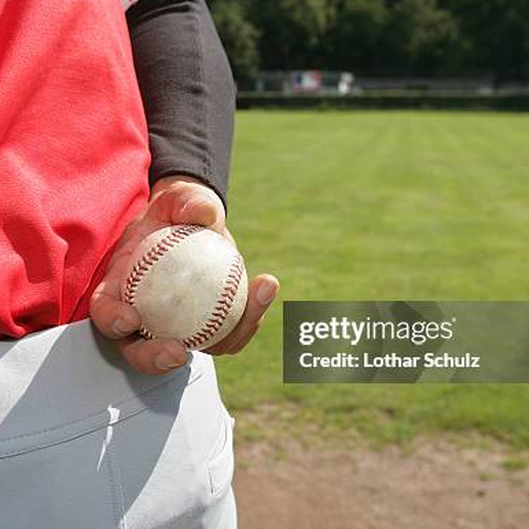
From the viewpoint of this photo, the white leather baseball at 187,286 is 76.1 centimeters away.
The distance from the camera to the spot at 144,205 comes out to 74.7 centimeters.
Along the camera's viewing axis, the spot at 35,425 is 65.2 centimeters out.
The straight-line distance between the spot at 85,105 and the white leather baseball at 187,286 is 13.3 centimeters.
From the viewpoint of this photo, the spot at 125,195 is 71.6 centimeters away.
